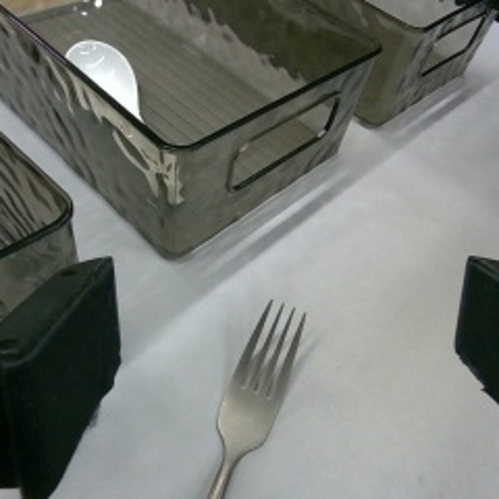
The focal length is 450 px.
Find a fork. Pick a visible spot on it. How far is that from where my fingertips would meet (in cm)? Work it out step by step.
Where the fingertips would meet: at (294, 275), depth ≈ 11.2 cm
Fork: at (260, 377), depth ≈ 20.3 cm
Ahead = object depth - fingertip depth = 20.3 - 11.2 = 9.1 cm
Right of the fingertips ≈ -0.6 cm
Down from the fingertips ≈ 5.1 cm
Total distance = √(ahead² + right² + down²) = √(9.1² + (-0.6)² + 5.1²) = 10.4 cm
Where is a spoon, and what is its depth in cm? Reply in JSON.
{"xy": [92, 55], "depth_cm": 29.1}
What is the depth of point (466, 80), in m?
0.398
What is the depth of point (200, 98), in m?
0.317
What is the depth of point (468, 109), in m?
0.369
